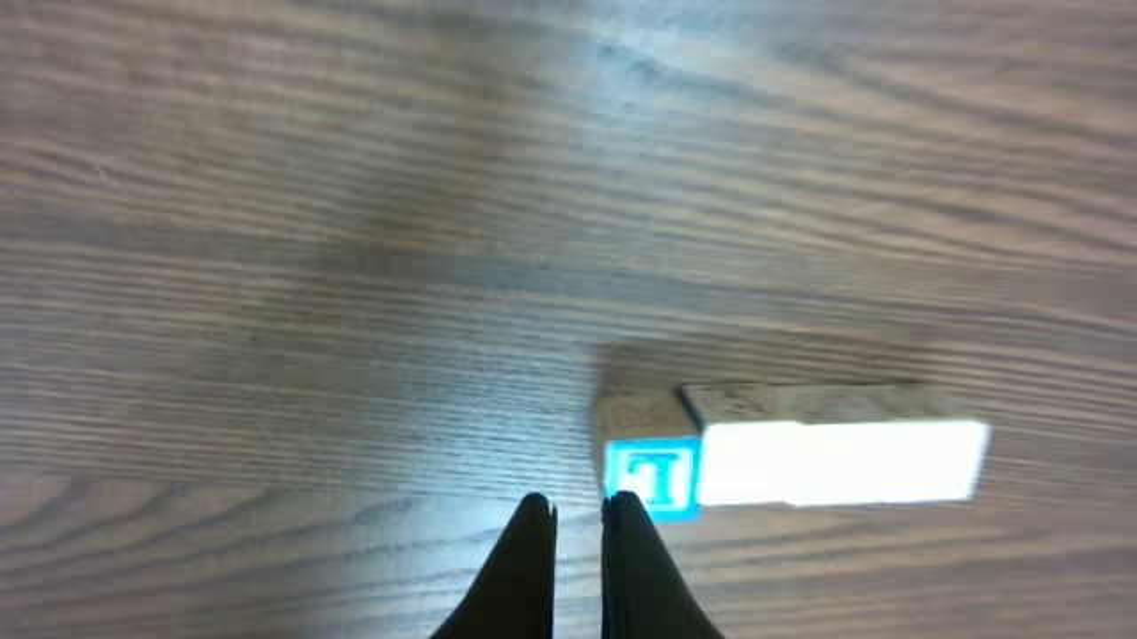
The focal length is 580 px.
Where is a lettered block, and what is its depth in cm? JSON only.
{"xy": [649, 446], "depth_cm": 17.3}
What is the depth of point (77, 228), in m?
0.17
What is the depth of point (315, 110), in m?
0.16
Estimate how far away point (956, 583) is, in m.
0.24
